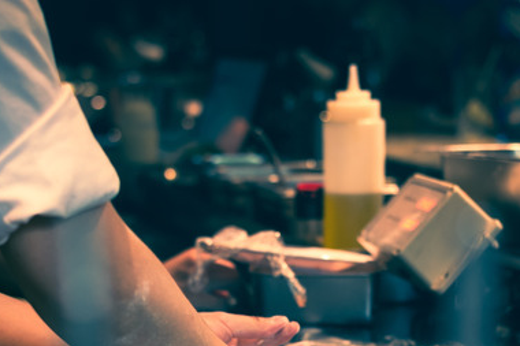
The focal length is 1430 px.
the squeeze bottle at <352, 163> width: 7 cm
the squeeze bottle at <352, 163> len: 22 cm
